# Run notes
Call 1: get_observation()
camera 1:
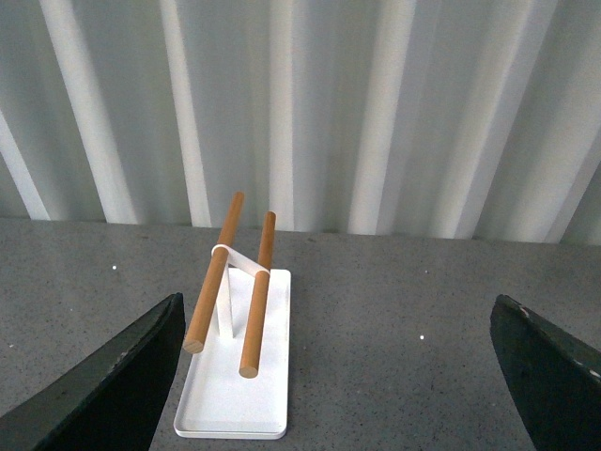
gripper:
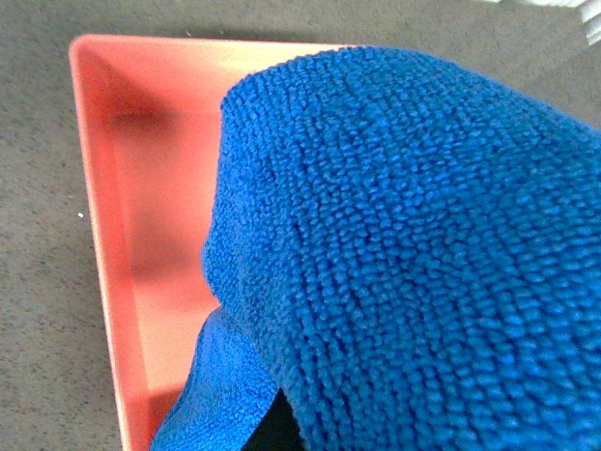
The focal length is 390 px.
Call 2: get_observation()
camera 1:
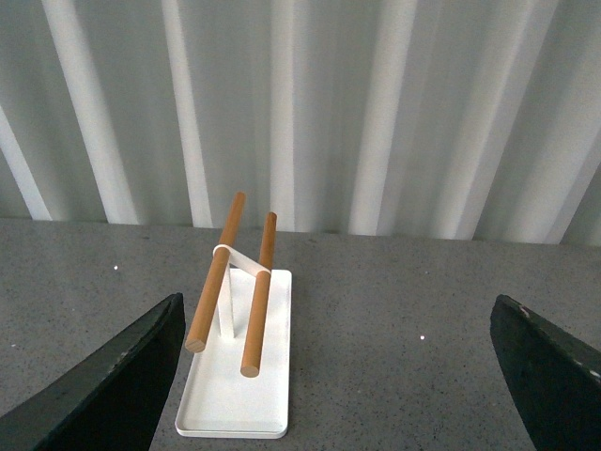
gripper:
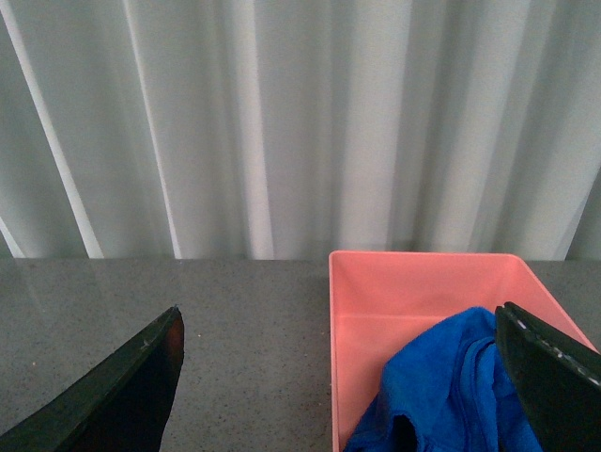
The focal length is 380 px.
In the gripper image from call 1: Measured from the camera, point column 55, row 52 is 356 millimetres away.
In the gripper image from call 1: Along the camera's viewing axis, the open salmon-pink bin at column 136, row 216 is 349 millimetres out.
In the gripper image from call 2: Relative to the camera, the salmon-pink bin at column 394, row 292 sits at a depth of 522 millimetres.
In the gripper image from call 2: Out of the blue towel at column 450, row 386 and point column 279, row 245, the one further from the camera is point column 279, row 245.
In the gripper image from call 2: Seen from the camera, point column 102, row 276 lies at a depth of 638 millimetres.
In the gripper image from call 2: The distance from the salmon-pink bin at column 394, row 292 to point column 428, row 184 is 206 millimetres.
